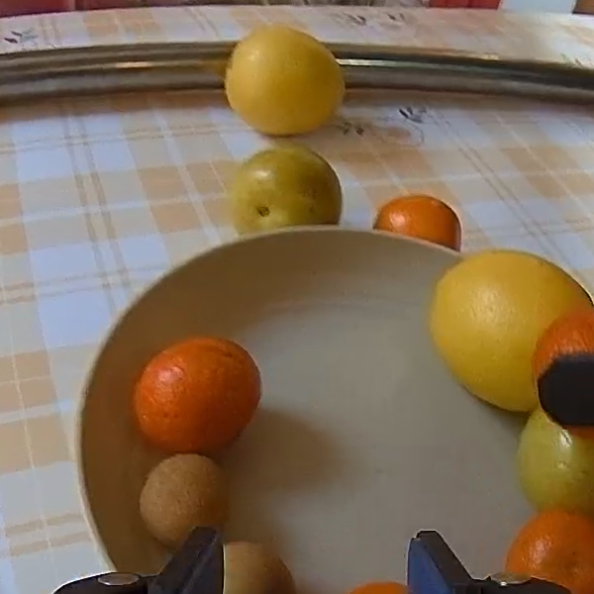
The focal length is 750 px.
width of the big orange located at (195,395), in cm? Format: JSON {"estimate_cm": 3.8}
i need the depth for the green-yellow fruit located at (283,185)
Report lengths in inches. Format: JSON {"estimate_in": 11.1}
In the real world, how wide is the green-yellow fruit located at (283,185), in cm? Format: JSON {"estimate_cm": 4.4}
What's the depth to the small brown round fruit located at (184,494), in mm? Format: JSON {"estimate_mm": 200}
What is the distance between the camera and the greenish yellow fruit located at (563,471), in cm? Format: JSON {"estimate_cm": 22.1}
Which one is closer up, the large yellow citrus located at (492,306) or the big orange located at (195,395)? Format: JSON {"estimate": "big orange"}
